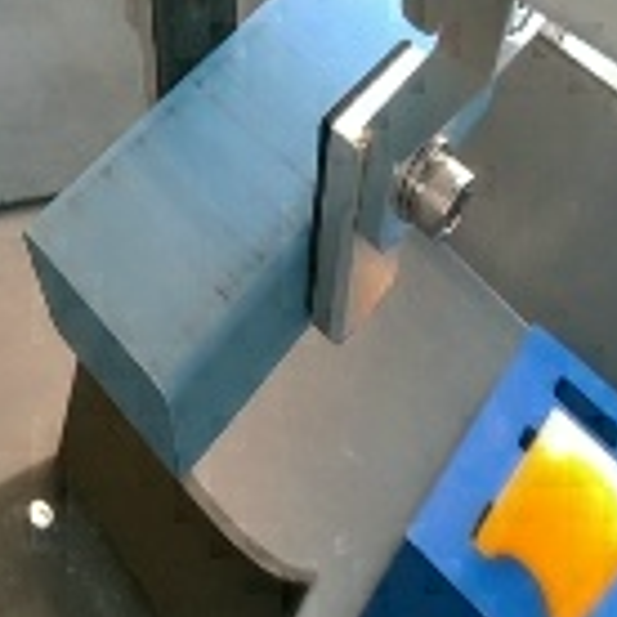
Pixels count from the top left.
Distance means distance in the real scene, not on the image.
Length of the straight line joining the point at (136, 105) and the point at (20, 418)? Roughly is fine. Looks like 226 millimetres.
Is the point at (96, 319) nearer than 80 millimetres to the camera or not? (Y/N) N
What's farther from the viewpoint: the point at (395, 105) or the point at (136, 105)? The point at (136, 105), it's more distant.
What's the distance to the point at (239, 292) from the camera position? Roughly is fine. Roughly 126 millimetres.
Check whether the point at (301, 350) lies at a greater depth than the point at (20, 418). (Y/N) Y
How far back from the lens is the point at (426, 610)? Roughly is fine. Estimated at 307 millimetres.
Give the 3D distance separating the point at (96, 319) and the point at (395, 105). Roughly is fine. Around 59 millimetres.
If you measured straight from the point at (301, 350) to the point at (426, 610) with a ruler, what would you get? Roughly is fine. Close to 170 millimetres.
